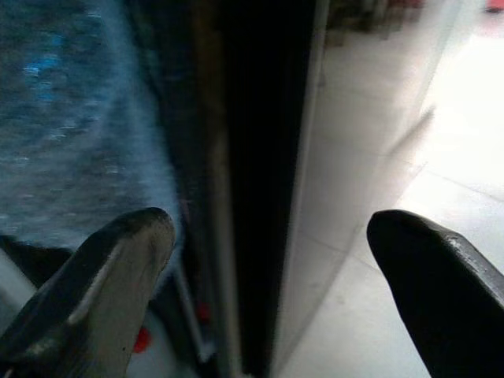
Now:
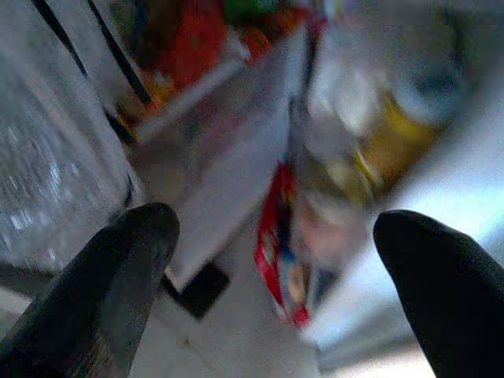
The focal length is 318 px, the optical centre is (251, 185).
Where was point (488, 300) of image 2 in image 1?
on the gripper
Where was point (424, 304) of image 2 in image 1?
on the gripper
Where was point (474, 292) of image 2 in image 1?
on the gripper
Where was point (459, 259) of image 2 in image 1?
on the gripper
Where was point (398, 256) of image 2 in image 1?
on the gripper
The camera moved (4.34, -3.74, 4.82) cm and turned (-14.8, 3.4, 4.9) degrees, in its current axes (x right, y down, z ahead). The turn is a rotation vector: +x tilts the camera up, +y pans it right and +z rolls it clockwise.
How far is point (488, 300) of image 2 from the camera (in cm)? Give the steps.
Same point in image 1: it moves with the camera, so can't triangulate
Depth by eye ≈ 6.2 cm
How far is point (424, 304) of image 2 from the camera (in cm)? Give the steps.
Same point in image 1: it moves with the camera, so can't triangulate
Depth by eye ≈ 8.0 cm
